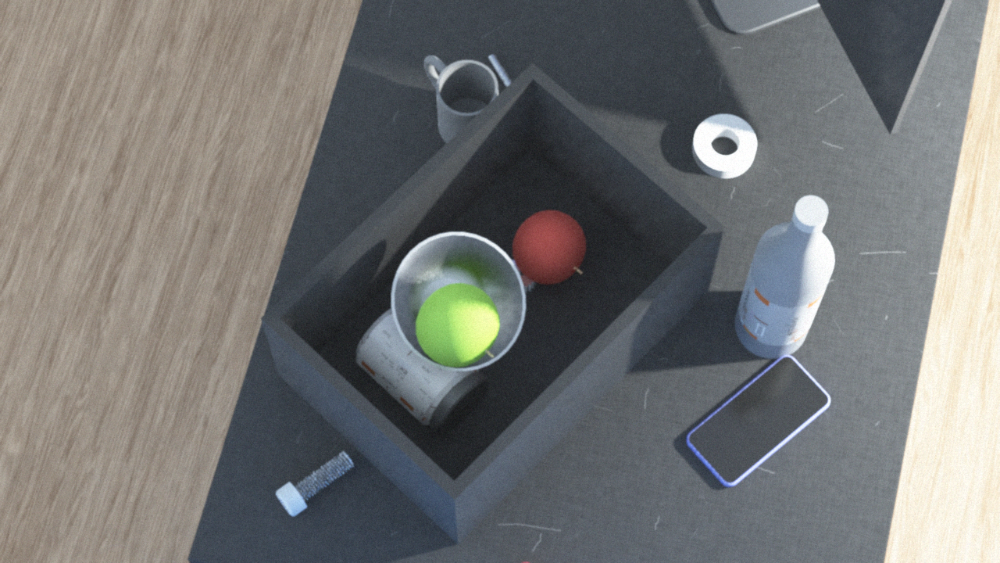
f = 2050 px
The distance from the camera to the phone at pixel (758,421) is 2.10 meters.
The camera is separated from the jar at pixel (419,378) by 2.04 meters.
The distance from the camera to the bottle at pixel (786,282) is 1.95 meters.
The phone at pixel (758,421) lies at a distance from the jar at pixel (419,378) of about 0.35 meters.
Between the surface at (812,523) and the surface at (239,363), the one that comes first in depth is the surface at (812,523).
From where the picture was taken, the surface at (591,157) is about 2.10 meters away.
The distance from the bottle at pixel (786,282) to the surface at (536,120) is 0.35 meters.
In camera coordinates, the surface at (536,120) has a depth of 2.14 meters.
